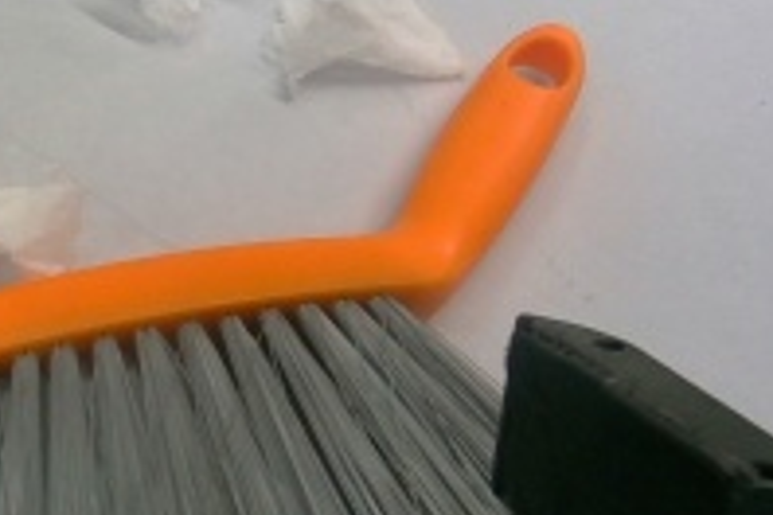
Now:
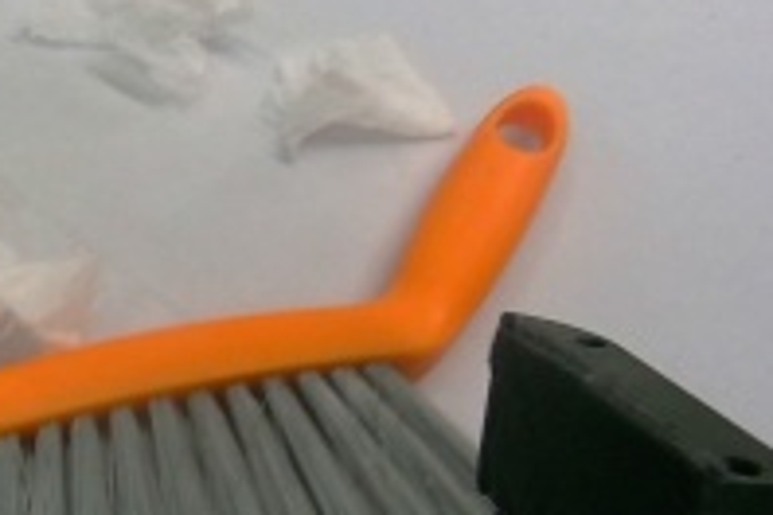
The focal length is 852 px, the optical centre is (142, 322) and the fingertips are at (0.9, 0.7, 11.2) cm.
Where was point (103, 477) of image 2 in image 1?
[84, 410]
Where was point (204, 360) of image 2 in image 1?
[196, 290]
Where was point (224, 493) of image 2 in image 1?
[216, 428]
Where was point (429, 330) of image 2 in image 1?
[439, 263]
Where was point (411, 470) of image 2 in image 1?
[421, 408]
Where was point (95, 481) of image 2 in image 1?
[75, 414]
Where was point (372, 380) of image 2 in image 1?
[378, 314]
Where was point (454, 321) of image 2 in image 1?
[466, 256]
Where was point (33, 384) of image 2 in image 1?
[10, 312]
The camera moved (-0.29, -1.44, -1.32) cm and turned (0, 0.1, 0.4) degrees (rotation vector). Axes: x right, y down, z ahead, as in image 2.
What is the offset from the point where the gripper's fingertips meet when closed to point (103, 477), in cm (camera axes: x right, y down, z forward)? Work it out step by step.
In image 1: (84, 410)
Lens distortion: small
Corrected for the turn = (84, 410) rotated by (0, -0.1, -0.4) degrees = (83, 410)
Parallax in y = 410 - 477 = -67 px
Pixels from centre = 410 - 322 = 88 px
Depth = (focal length × move down - pixels from centre × move ahead) / parallax = (852 × (-1.44) - 88 × (-1.32)) / (-67) = (-1226.88 - (-116.16)) / (-67) = -1110.72 / (-67) = 16.6 cm
Right of the camera = (x - centre x) × depth / focal length = (103 - 142) × 16.6 / 852 = -0.8 cm
Down from the camera = (y - centre y) × depth / focal length = (477 - 322) × 16.6 / 852 = 3.0 cm
From the fingertips = (right, down, depth) - fingertips = (-0.8, 3.0, 16.6) - (0.9, 0.7, 11.2) = (-1.7, 2.3, 5.4) cm
Between the fingers? no
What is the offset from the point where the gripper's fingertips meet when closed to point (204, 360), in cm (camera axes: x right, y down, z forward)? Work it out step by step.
In image 1: (196, 290)
Lens distortion: small
Corrected for the turn = (196, 290) rotated by (0, -0.1, -0.4) degrees = (194, 290)
Parallax in y = 290 - 360 = -70 px
Pixels from centre = 290 - 322 = -32 px
Depth = (focal length × move down - pixels from centre × move ahead) / parallax = (852 × (-1.44) - (-32) × (-1.32)) / (-70) = (-1226.88 - 42.24) / (-70) = -1269.12 / (-70) = 18.1 cm
Right of the camera = (x - centre x) × depth / focal length = (204 - 142) × 18.1 / 852 = 1.3 cm
Down from the camera = (y - centre y) × depth / focal length = (360 - 322) × 18.1 / 852 = 0.8 cm
From the fingertips = (right, down, depth) - fingertips = (1.3, 0.8, 18.1) - (0.9, 0.7, 11.2) = (0.4, 0.1, 6.9) cm
Between the fingers? no
